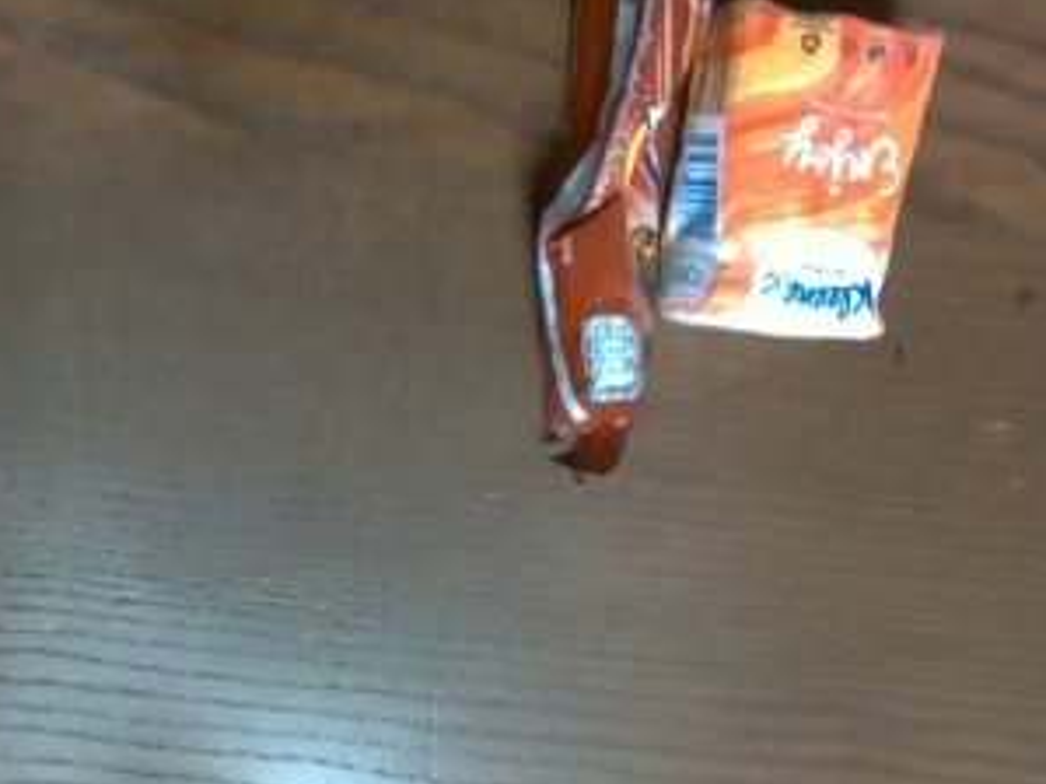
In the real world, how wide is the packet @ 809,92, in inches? Close to 2.1 in.
